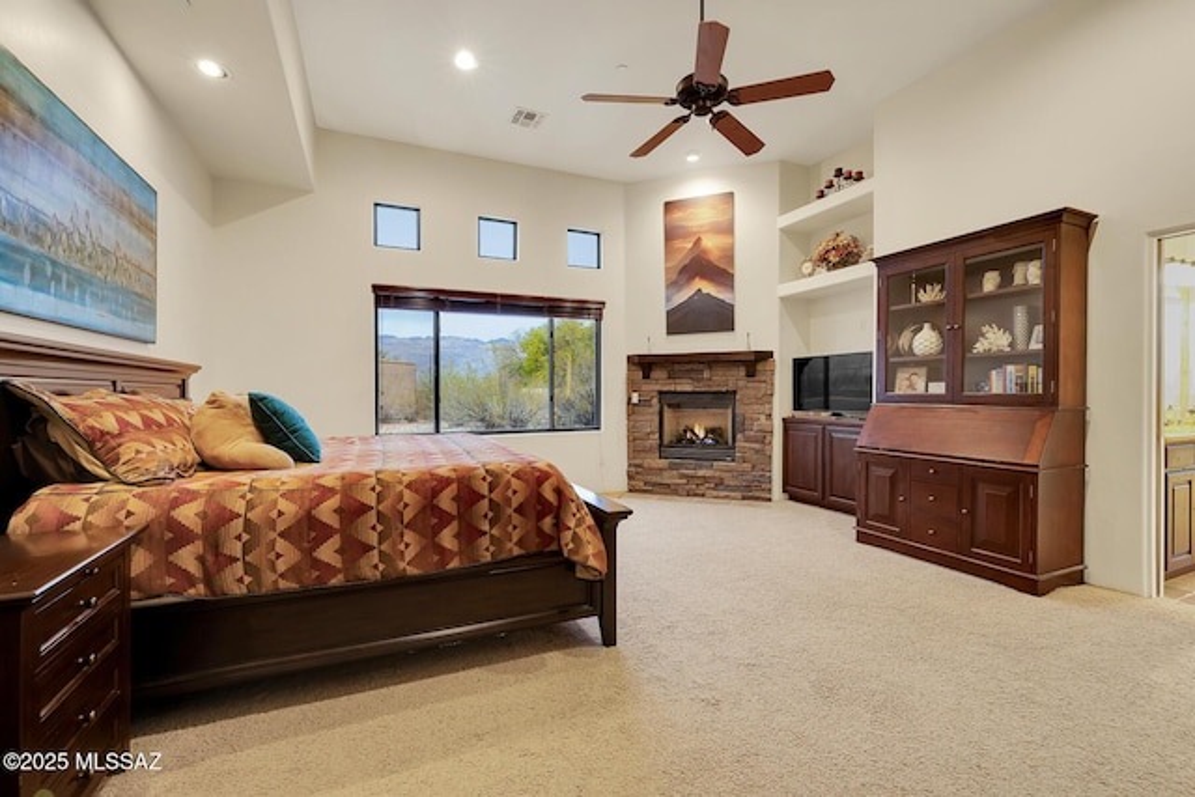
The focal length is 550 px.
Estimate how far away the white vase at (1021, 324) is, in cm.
345.1
